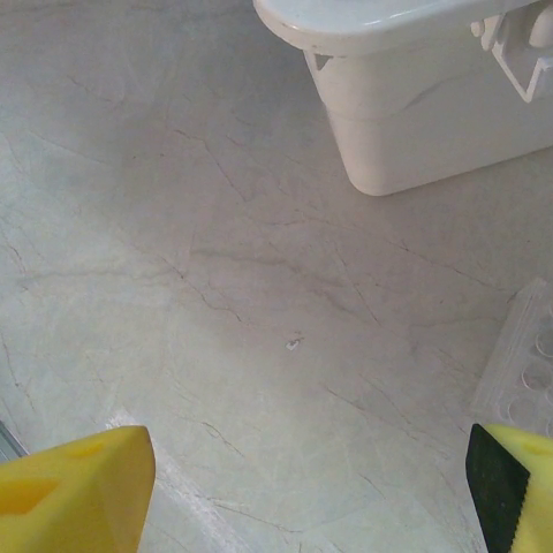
In which direction and by how much should the end effector translate sideways to align with the white tub @ (430, 103) (cm)? right by 5.2 cm
In which direction and by how much should the end effector translate sideways to align with the lid @ (333, 28) (cm)? right by 0.7 cm
What advance is still needed to bring the fingertips level with the white tub @ (430, 103) (cm)? 13.7 cm
I want to point straight at the lid @ (333, 28). In my camera view, up or down? up
What forward distance along the approach axis separates the fingertips from the lid @ (333, 28) (cm)? 7.7 cm
